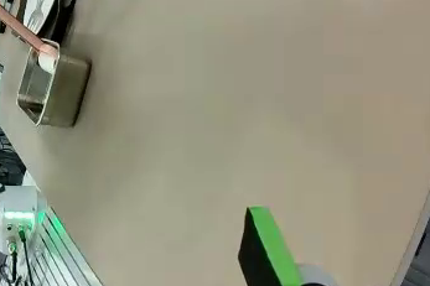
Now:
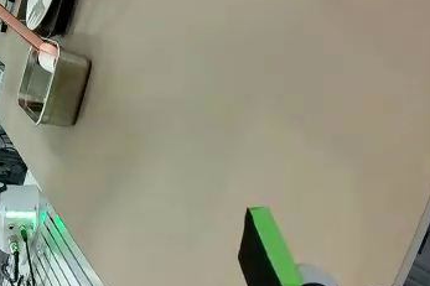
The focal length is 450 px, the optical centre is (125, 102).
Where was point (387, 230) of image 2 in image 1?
[385, 231]
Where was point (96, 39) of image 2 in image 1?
[96, 40]
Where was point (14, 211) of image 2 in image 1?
[12, 211]
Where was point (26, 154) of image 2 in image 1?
[25, 155]
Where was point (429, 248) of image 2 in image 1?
[426, 249]
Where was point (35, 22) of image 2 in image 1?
[36, 24]
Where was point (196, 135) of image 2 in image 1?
[196, 137]
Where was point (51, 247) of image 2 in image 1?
[49, 248]
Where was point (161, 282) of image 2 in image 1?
[161, 283]
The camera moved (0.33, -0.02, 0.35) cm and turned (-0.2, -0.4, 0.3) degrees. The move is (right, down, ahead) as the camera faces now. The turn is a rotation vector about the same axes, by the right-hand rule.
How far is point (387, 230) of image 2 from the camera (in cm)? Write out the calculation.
Match in image 1: (385, 231)
Lens distortion: too large to triangulate
Estimated depth ≈ 21.5 cm
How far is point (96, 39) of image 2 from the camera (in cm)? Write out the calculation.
Match in image 1: (96, 40)
Lens distortion: small
With the camera's turn undone = (96, 40) rotated by (0.2, 0.4, -0.3) degrees = (99, 39)
Disparity in x = 99 - 96 = 3 px, too small to triangulate
Estimated depth ≈ 66.3 cm
